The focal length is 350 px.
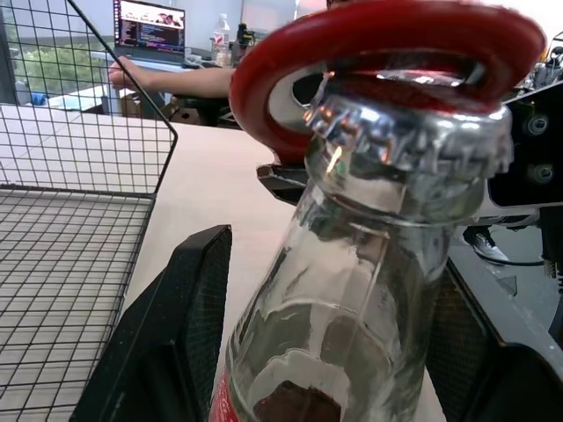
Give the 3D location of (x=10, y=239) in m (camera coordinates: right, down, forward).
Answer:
(-0.219, 0.023, 0.275)

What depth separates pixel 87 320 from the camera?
21.8cm

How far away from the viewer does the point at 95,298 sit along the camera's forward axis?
0.23 meters

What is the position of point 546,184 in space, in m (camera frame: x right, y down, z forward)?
(0.105, -0.011, 0.136)

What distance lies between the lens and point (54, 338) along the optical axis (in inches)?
7.99

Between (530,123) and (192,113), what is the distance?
973 mm

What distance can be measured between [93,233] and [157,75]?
779 mm

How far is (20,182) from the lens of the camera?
350 mm

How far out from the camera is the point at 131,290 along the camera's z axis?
247 millimetres

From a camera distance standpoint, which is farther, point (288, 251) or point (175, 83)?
point (175, 83)

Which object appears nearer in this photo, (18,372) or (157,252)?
(18,372)

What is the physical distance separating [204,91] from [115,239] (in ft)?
2.47

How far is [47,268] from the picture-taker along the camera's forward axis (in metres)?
0.25

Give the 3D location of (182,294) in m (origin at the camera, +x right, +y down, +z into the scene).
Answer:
(-0.020, 0.017, 0.069)

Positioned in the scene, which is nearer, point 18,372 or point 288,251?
point 288,251

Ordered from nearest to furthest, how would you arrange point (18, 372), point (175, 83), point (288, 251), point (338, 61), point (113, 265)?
point (338, 61), point (288, 251), point (18, 372), point (113, 265), point (175, 83)

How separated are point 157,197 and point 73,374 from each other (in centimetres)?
21.0

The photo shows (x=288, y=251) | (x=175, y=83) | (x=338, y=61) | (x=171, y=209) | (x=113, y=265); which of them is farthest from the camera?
(x=175, y=83)

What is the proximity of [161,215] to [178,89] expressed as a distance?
724mm

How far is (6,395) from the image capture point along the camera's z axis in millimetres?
172

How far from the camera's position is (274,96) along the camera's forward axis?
0.07m

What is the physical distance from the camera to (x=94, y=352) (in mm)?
199
